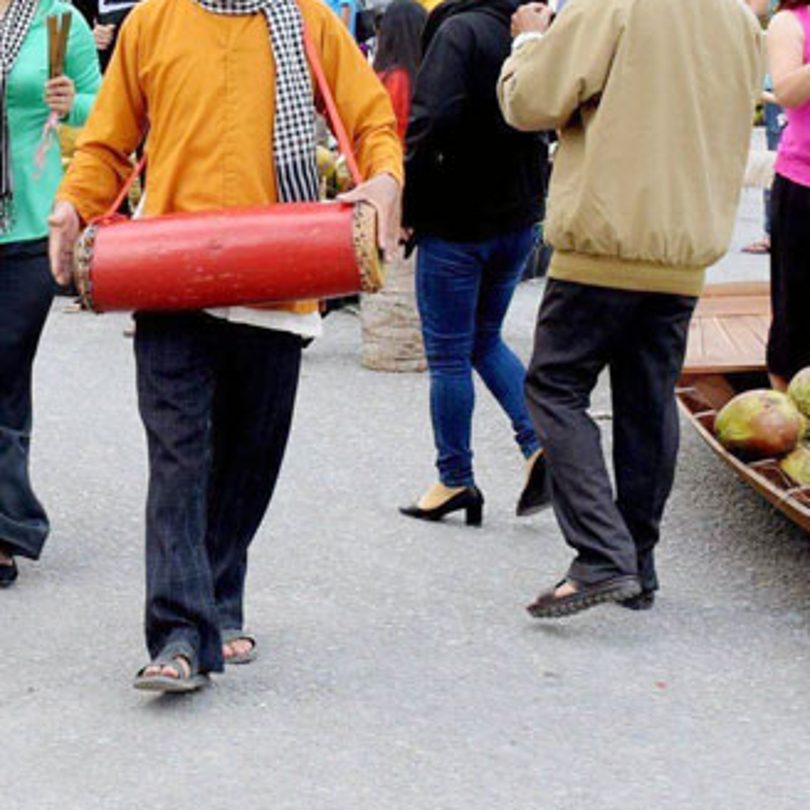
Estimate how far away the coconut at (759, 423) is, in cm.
596.1
